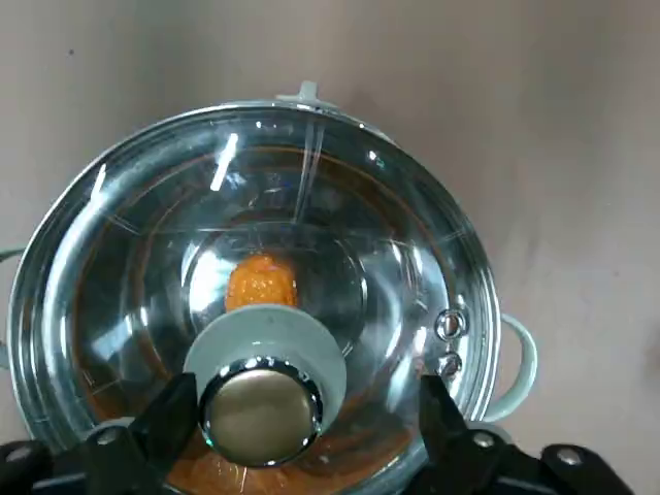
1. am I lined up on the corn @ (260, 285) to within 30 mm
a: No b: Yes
a: No
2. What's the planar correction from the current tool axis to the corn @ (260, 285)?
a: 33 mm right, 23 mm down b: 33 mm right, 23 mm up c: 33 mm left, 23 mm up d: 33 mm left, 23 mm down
c: 33 mm left, 23 mm up
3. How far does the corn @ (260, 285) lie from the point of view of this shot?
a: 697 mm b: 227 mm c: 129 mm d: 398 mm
b: 227 mm
